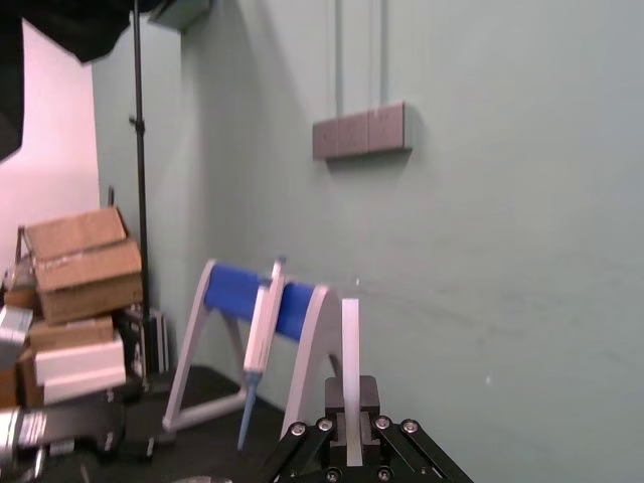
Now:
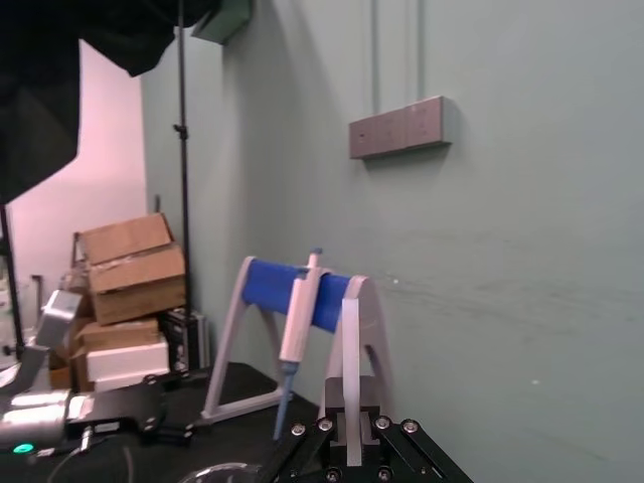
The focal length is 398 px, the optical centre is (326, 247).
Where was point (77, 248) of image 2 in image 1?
[23, 243]
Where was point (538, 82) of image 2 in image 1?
[495, 94]
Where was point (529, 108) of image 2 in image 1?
[487, 118]
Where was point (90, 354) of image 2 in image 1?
[38, 357]
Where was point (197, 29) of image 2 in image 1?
[154, 15]
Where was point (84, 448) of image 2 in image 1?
[37, 473]
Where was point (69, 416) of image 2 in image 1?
[20, 438]
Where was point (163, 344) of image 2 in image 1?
[119, 344]
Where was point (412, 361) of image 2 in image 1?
[373, 360]
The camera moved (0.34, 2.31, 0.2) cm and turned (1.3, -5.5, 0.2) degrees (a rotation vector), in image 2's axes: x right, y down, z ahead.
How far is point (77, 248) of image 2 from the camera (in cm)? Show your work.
Same point in image 1: (23, 243)
Lens distortion: small
With the camera's turn undone = (23, 243) rotated by (-1.3, 5.5, -0.2) degrees = (79, 253)
Parallax in y = 253 - 248 = 5 px, too small to triangulate
Depth ≈ 182.4 cm
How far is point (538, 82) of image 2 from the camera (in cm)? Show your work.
Same point in image 1: (495, 94)
Lens distortion: small
With the camera's turn undone = (495, 94) rotated by (-1.3, 5.5, -0.2) degrees = (540, 97)
Parallax in y = 97 - 82 = 15 px
Pixels from centre = 97 - 247 = -150 px
Depth = (focal length · move down - pixels from centre · move ahead) / parallax = (398 · 2.31 - (-150) · 0.2) / 15 = (919.38 - (-30)) / 15 = 949.38 / 15 = 63.3 cm
